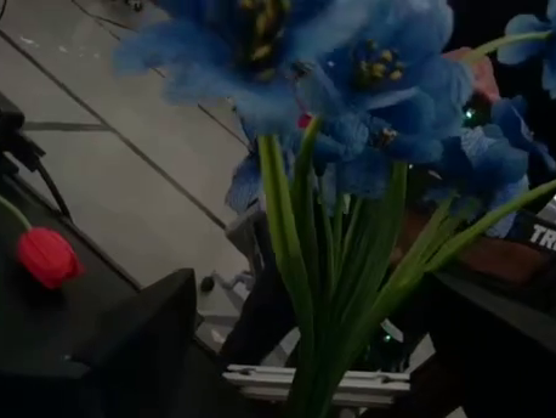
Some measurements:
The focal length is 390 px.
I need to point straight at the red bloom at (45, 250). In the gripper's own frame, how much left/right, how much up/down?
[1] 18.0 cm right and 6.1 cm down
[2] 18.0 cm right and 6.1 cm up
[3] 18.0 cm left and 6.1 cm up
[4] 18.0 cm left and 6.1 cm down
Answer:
4
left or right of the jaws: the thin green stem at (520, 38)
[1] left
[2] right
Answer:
2
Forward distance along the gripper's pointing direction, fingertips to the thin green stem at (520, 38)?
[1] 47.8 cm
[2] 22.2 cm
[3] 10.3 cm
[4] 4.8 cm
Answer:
4
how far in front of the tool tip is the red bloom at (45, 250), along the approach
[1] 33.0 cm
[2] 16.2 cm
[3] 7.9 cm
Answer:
2
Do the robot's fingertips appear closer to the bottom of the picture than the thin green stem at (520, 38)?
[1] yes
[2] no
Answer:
1
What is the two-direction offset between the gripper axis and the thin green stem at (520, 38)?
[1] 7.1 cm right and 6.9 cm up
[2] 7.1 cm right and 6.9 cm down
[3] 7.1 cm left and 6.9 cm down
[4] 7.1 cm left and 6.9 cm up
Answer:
1
